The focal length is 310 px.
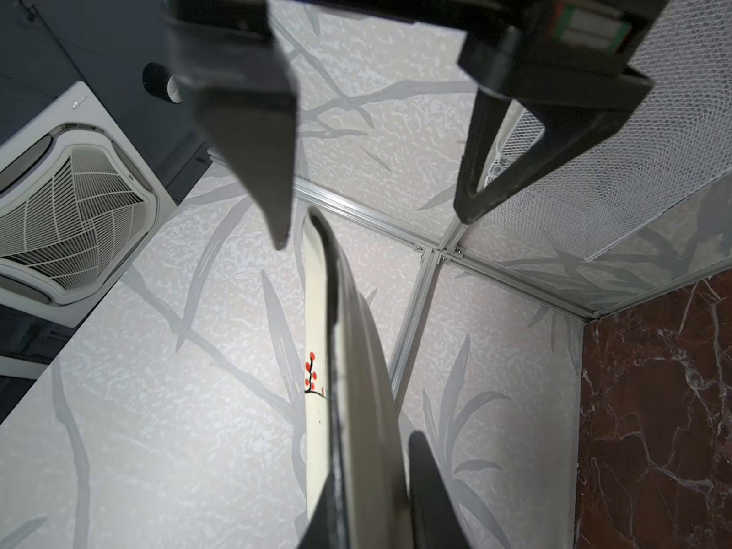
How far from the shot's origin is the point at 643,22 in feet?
0.243

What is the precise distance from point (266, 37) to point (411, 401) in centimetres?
61.8

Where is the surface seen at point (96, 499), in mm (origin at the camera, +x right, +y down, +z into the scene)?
(-409, 322, 505)

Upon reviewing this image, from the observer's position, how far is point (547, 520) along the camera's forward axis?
552 millimetres

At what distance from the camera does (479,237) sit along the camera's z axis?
0.658 metres

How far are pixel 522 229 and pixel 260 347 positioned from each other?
0.560 m

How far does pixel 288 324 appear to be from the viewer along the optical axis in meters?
0.640

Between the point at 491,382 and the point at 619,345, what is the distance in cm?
25.0

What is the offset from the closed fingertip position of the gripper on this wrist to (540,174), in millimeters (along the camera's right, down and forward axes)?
(66, -90, 29)

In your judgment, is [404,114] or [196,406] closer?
[404,114]

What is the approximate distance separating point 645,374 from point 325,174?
2.299ft

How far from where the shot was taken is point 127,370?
575 millimetres

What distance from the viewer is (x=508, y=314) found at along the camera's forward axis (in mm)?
703

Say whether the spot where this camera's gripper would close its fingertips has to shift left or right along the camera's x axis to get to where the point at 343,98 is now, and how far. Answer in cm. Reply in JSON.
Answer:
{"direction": "left", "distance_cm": 4.4}

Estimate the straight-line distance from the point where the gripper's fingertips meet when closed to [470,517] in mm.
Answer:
602

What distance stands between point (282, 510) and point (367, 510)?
0.573 metres

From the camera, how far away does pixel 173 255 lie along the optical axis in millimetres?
662

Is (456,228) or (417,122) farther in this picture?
(456,228)

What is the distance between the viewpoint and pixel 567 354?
0.671 m

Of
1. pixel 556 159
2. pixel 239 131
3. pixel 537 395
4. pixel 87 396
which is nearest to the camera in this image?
pixel 239 131

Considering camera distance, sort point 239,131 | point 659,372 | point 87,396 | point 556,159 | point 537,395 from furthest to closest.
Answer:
point 537,395 > point 87,396 > point 659,372 > point 556,159 > point 239,131

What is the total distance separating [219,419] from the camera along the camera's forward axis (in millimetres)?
564

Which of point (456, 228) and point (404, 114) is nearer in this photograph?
point (404, 114)

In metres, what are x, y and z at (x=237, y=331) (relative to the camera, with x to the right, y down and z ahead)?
(-0.248, 0.103, 0.623)

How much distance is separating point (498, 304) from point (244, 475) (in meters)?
0.601

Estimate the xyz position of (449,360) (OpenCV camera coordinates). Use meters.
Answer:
(0.181, 0.172, 0.646)

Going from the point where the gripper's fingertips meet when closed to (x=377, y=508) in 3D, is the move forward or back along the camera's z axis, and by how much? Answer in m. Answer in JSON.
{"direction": "back", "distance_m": 0.026}
